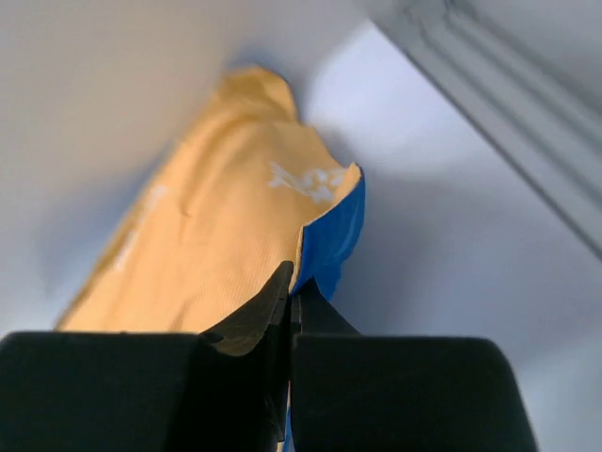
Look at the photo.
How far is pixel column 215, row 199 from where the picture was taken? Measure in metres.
Roughly 0.394 m
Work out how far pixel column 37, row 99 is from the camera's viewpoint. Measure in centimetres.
Roughly 41.2 cm
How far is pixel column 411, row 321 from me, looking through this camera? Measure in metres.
Roughly 0.343 m
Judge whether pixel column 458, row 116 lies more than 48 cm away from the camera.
No
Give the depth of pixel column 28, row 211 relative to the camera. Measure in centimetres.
Roughly 52.5 cm
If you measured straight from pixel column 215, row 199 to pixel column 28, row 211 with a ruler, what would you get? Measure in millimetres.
Roughly 330 mm
